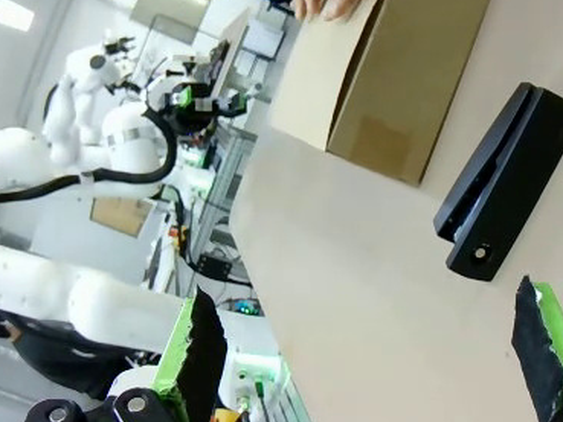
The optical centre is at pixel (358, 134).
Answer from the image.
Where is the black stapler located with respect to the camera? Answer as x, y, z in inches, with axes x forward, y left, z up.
[12.5, -3.2, -1.4]
